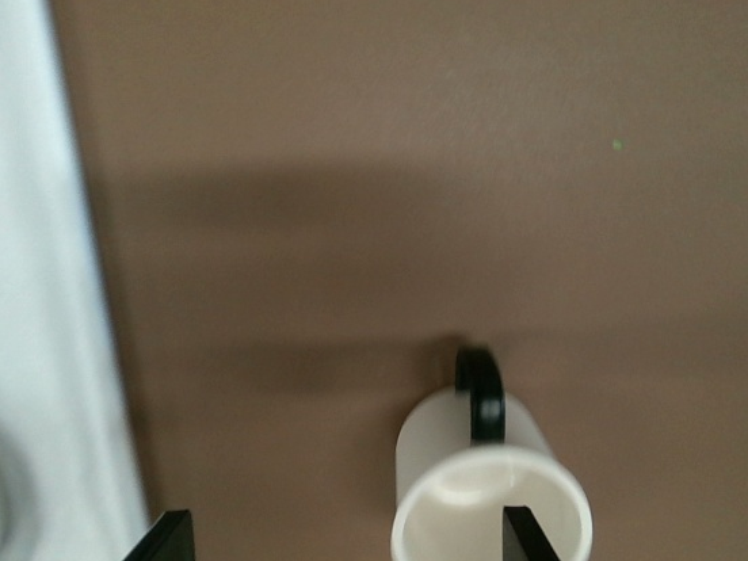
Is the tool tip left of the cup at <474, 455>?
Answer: yes
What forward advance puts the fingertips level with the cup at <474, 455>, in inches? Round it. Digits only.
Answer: 3
